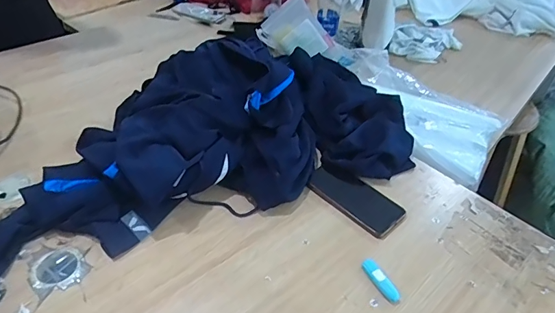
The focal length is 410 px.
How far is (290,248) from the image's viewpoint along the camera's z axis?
0.61 m

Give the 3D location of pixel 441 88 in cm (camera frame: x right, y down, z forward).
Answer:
(47.8, -19.8, 120.3)

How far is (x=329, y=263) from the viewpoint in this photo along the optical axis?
60.6 cm

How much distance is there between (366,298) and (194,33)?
81.1 cm

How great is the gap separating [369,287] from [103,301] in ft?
1.17

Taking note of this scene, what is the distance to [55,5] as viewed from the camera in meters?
1.26

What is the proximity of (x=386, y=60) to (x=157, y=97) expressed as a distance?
512 mm

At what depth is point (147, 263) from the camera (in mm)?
586

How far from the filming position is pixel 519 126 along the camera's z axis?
1157mm

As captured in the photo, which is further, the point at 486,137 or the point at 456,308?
the point at 486,137

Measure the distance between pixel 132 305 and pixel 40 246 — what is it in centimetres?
17.3

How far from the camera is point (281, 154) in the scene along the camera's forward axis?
0.66m

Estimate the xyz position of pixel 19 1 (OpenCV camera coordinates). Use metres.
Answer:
(-0.625, -0.374, 1.001)

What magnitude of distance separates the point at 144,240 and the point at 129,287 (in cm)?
7.5

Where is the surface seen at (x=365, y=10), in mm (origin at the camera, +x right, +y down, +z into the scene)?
(233, -385, 1092)

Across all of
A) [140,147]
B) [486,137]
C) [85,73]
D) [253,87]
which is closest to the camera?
[140,147]

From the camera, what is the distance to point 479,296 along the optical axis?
56.3 centimetres

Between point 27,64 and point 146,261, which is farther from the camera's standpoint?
point 27,64

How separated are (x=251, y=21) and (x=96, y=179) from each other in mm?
785

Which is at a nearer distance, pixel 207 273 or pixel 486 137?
pixel 207 273

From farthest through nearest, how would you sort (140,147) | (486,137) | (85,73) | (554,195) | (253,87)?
(554,195), (85,73), (486,137), (253,87), (140,147)

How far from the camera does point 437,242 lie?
63.8cm

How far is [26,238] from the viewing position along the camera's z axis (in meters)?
0.60
